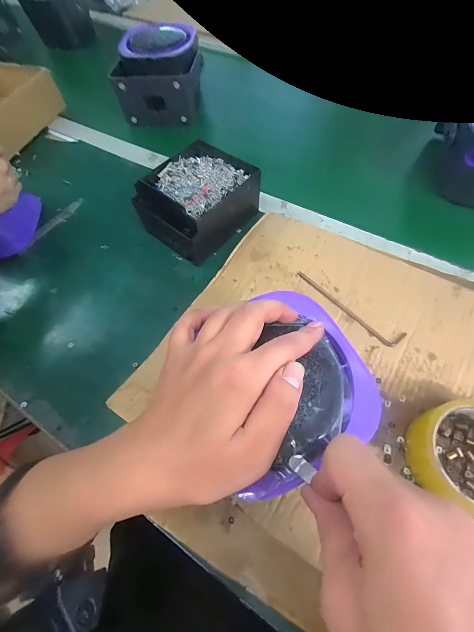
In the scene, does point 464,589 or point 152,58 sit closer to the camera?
point 464,589

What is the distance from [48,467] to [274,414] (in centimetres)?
17.0

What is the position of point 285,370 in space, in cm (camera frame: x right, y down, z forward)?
(3.1, 3.5, 19.0)

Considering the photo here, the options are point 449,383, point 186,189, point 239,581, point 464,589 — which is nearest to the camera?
point 464,589

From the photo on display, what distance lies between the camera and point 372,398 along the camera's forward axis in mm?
218

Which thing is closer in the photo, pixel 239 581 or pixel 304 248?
pixel 239 581

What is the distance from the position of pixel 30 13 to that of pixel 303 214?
89.7cm

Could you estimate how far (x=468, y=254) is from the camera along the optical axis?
1.748 feet

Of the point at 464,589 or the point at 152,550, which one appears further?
the point at 152,550

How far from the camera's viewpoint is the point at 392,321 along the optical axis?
345mm

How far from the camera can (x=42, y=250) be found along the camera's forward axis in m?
0.450

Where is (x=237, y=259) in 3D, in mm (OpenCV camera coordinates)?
(0, -76, 400)

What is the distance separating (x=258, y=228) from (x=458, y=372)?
0.294 m

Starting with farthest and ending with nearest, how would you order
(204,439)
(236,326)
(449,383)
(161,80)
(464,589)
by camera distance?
(161,80) → (449,383) → (236,326) → (204,439) → (464,589)

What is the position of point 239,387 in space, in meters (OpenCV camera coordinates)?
(0.002, 0.042, 0.177)

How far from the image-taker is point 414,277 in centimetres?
37.1

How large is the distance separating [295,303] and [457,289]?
0.798 ft

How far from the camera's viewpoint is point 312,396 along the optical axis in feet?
0.710

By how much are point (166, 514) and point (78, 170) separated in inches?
21.58

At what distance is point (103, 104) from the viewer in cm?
68.6

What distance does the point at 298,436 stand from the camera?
0.672 feet

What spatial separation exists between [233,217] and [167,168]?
4.51 inches

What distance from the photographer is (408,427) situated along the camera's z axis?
11.62 inches
